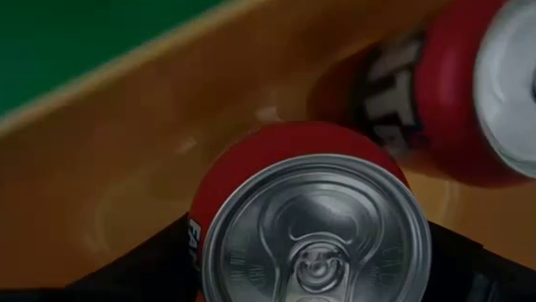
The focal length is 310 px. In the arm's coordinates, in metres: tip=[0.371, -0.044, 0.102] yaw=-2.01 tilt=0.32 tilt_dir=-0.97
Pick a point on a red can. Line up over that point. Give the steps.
Red can: at (310, 226)
Where the gripper would land: (291, 225)
Gap right in the picture ≈ -0.004 m
Gap up in the picture ≈ 0.008 m
Picture right, in the arm's axes = (cos(yaw), sin(yaw)) = (cos(-2.01), sin(-2.01)) = (-0.425, -0.905)
Picture up, in the arm's axes = (-sin(yaw), cos(yaw)) = (0.905, -0.425)
Move = gap right × picture right + gap up × picture up = -0.004 × (-0.425, -0.905) + 0.008 × (0.905, -0.425) = (0.009, 0.000) m
New position = tip + move = (0.371, -0.044) + (0.009, 0.000) = (0.380, -0.044) m
Distance to move = √(0.009² + 0.000²) = 0.009 m
Lined up before the move (within 0.02 m)? 0.009 < 0.02, so yes
